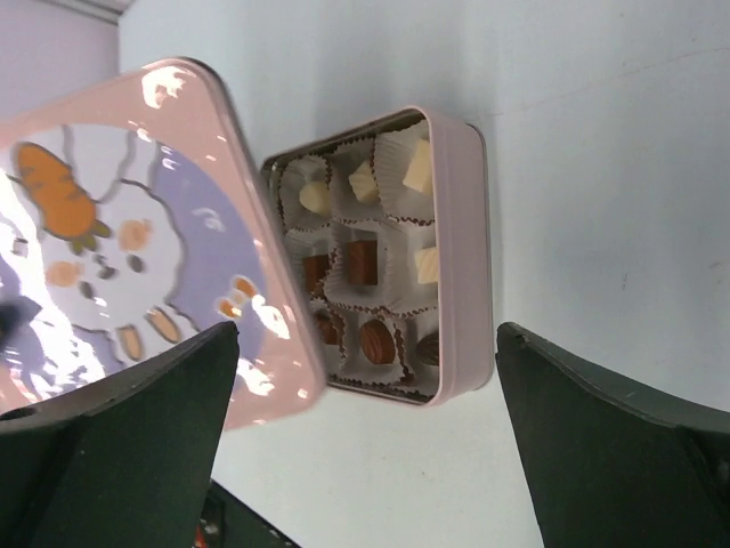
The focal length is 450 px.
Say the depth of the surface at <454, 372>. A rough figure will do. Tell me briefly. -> It's roughly 262 millimetres from the lens.
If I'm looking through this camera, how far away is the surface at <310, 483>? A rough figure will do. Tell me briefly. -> 436 millimetres, roughly.
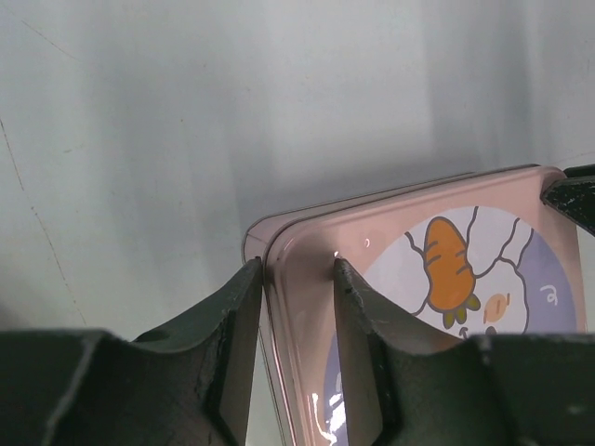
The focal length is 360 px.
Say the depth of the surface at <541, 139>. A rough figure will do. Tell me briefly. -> It's roughly 267 millimetres from the lens.
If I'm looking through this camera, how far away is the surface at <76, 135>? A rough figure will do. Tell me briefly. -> 175 millimetres, roughly.
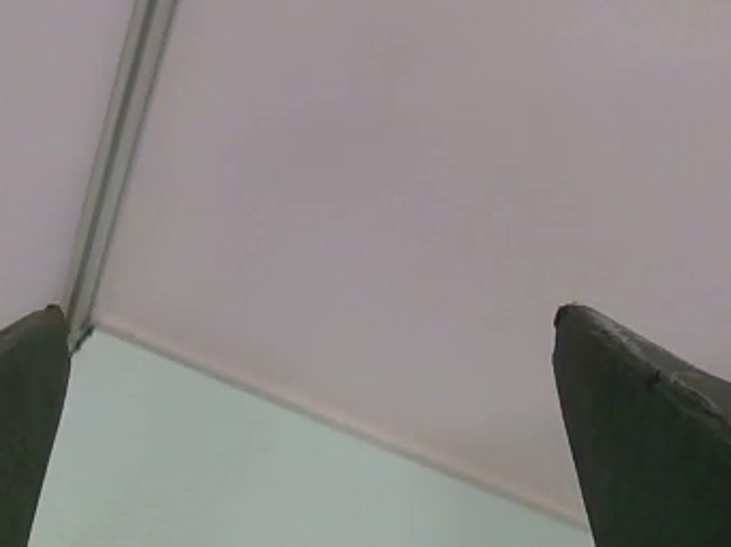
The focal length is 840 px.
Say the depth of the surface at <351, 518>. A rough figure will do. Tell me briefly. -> It's roughly 799 millimetres from the lens.
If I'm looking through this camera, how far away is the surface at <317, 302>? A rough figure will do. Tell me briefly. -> 861 millimetres, roughly.
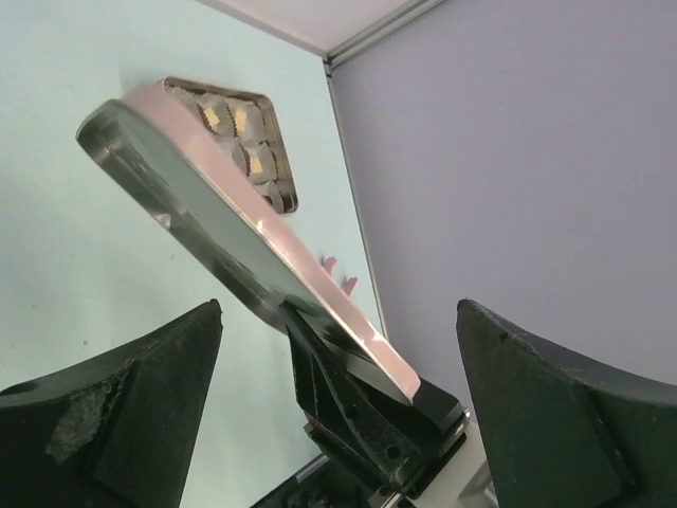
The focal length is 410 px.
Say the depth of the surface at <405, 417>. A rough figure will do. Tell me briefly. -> It's roughly 252 millimetres from the lens.
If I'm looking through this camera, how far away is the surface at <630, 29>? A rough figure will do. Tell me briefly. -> 616 millimetres, roughly.
